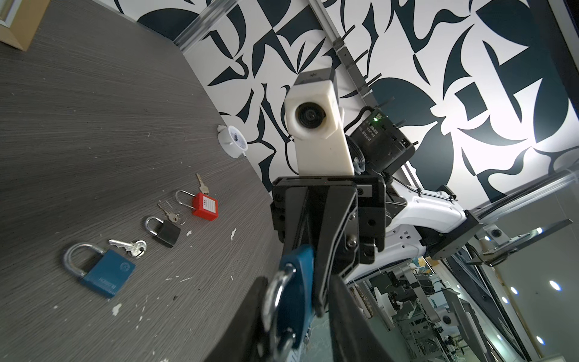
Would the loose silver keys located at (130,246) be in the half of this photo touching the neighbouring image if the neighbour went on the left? yes
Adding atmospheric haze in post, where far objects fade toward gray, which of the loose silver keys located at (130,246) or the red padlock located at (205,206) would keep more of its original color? the loose silver keys
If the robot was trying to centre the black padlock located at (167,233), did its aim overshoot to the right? yes
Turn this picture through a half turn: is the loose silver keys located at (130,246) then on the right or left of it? right
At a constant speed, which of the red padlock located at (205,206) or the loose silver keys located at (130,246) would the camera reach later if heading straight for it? the red padlock
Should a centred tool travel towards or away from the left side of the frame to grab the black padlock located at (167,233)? towards
